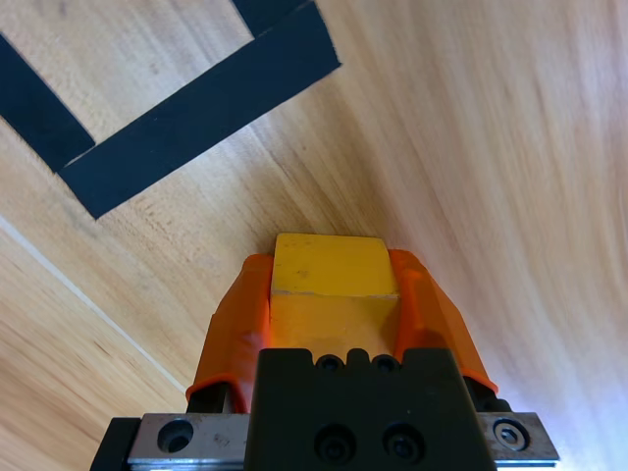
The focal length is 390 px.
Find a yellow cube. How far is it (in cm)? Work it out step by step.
Location: (335, 291)
Edges: (270, 295), (399, 302)
Apparent span = √((399 − 270)² + (302 − 295)²) = 129 px
Physical span ≈ 4.0 cm
Distance from the camera = focal length × physical span / apparent span = 390 × 4.0 / 129 = 12.1 cm
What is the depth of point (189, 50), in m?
0.115
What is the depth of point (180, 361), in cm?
17.3
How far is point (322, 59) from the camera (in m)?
0.118
